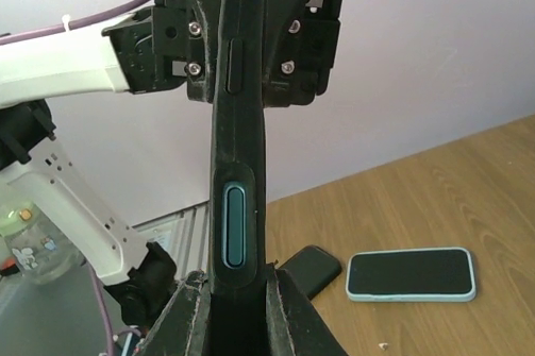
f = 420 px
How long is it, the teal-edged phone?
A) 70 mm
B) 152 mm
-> B
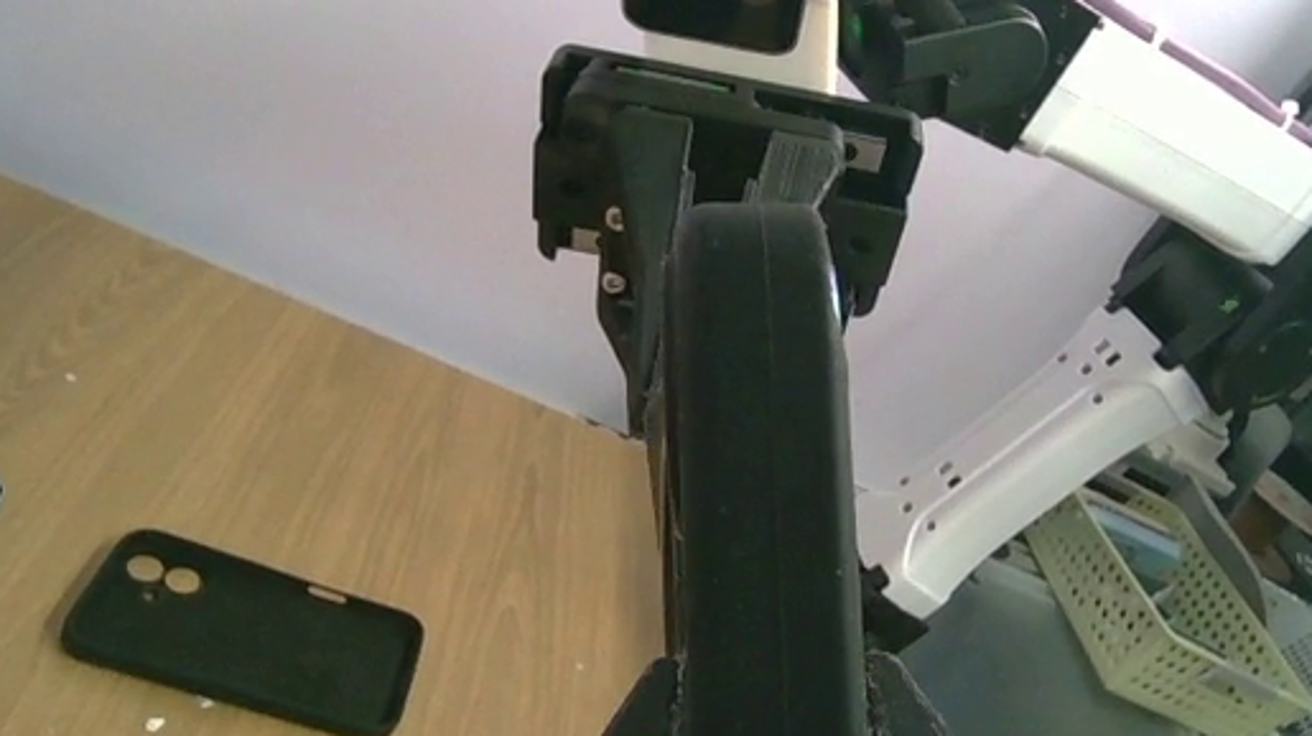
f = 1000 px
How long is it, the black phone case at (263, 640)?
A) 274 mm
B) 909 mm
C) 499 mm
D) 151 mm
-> D
